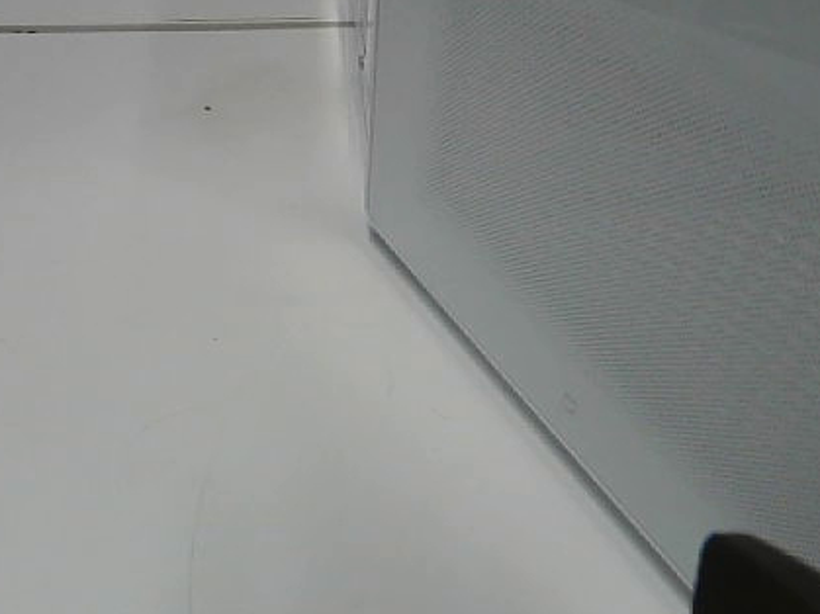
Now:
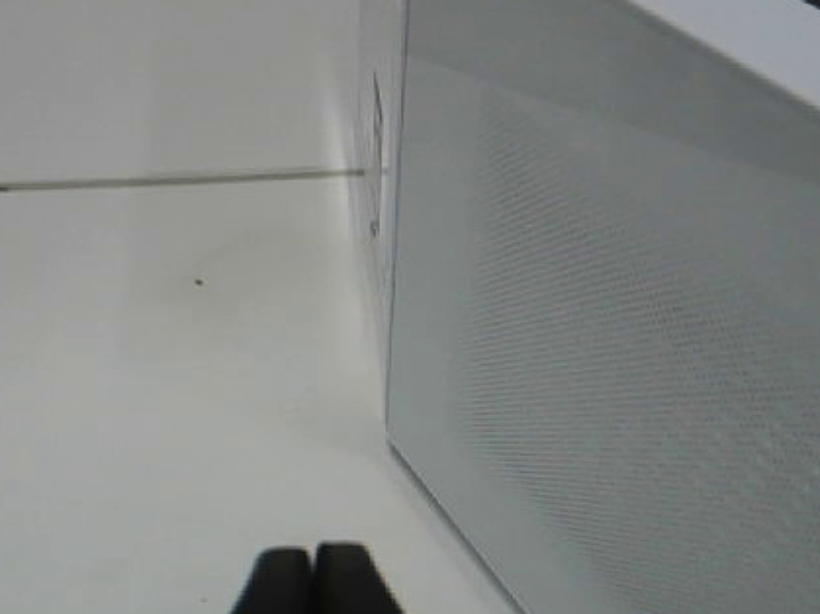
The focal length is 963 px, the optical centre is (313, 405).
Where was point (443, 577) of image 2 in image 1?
[409, 329]
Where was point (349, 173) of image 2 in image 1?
[341, 24]
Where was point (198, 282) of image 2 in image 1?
[207, 109]
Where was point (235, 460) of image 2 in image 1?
[240, 244]
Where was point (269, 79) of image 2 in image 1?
out of view
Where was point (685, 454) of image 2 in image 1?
[586, 157]
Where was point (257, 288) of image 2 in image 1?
[258, 115]
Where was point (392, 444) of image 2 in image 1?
[372, 228]
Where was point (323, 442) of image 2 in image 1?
[314, 232]
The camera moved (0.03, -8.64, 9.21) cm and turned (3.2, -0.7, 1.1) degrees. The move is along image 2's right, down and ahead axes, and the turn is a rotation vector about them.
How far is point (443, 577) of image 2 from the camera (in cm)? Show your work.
In image 1: (409, 329)
Lens distortion: small
Corrected for the turn = (409, 329) rotated by (-3.2, 0.7, -1.1) degrees = (420, 381)
Shift in y = 381 - 577 = -196 px
Pixels from centre = 381 - 405 = -24 px
Depth = (focal length × move down - pixels from centre × move ahead) / shift = (963 × (-8.64) - (-24) × 9.21) / (-196) = (-8320.32 - (-221.04)) / (-196) = -8099.28 / (-196) = 41.3 cm
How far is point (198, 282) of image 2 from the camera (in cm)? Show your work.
In image 1: (207, 109)
Lens distortion: small
Corrected for the turn = (207, 109) rotated by (-3.2, 0.7, -1.1) degrees = (215, 169)
Shift in y = 169 - 282 = -113 px
Pixels from centre = 169 - 405 = -236 px
Depth = (focal length × move down - pixels from centre × move ahead) / shift = (963 × (-8.64) - (-236) × 9.21) / (-113) = (-8320.32 - (-2173.56)) / (-113) = -6146.76 / (-113) = 54.4 cm
